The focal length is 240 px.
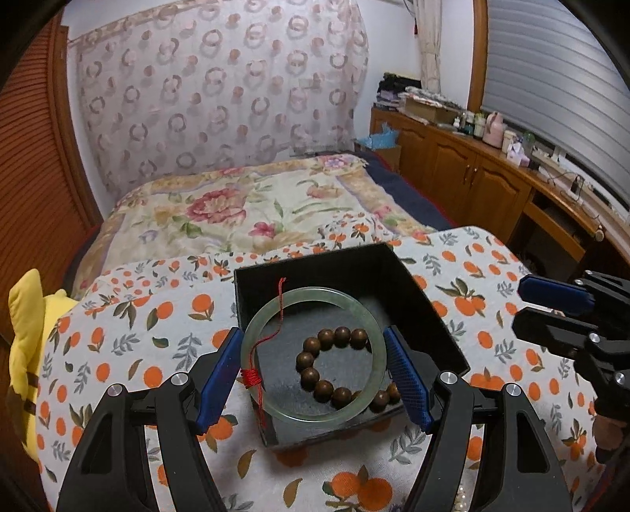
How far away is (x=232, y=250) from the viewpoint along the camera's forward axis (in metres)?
0.685

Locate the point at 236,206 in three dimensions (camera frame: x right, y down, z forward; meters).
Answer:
(-0.309, -0.243, 0.897)

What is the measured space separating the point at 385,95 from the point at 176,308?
7.179 ft

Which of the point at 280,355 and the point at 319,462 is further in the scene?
the point at 280,355

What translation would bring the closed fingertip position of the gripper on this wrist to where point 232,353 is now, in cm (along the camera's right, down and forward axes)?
(-3.6, 0.3, -3.3)

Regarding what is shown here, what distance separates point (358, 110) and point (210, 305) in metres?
2.150

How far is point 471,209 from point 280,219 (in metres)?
1.132

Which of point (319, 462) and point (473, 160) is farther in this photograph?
point (473, 160)

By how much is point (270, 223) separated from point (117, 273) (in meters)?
0.519

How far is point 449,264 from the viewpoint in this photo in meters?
0.270

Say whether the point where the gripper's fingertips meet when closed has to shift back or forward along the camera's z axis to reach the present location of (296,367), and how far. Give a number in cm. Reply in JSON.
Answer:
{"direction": "forward", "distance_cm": 4.1}

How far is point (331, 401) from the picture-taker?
15.3 centimetres

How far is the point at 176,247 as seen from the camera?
2.319 ft

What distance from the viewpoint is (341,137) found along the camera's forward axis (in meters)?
1.854

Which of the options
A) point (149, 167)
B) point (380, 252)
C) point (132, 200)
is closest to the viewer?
point (380, 252)

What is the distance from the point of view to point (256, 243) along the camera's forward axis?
0.712 metres

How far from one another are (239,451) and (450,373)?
0.147m

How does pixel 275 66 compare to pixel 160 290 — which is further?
pixel 275 66

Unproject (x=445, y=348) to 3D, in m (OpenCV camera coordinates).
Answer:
(0.088, 0.054, 0.140)

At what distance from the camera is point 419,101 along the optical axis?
1256mm

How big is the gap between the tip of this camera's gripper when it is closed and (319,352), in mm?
57

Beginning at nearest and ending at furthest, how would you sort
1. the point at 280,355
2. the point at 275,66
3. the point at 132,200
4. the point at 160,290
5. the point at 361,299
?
1. the point at 280,355
2. the point at 361,299
3. the point at 160,290
4. the point at 132,200
5. the point at 275,66

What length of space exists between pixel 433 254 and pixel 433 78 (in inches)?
78.31

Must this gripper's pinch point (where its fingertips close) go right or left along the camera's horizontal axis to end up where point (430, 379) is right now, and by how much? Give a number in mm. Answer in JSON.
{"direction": "right", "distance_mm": 42}

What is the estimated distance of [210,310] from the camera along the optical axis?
215 mm

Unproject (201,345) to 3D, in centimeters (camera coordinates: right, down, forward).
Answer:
(-9.9, 6.7, 18.8)

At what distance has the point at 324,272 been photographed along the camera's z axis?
7.90 inches
